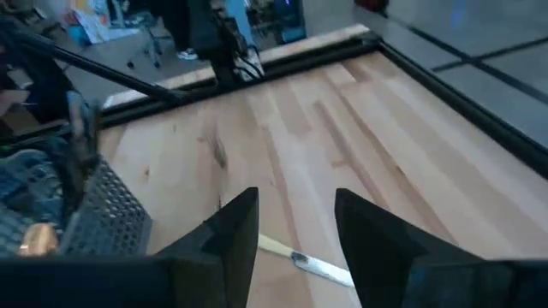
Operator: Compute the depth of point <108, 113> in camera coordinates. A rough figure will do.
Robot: About 682 mm
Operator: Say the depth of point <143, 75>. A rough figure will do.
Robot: About 2705 mm
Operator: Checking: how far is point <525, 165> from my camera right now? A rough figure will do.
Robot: About 347 mm
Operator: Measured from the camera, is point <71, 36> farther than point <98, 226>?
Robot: Yes
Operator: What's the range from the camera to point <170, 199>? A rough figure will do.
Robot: About 439 mm
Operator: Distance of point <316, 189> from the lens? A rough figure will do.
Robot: About 392 mm
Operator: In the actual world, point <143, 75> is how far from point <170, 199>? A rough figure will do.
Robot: About 2650 mm
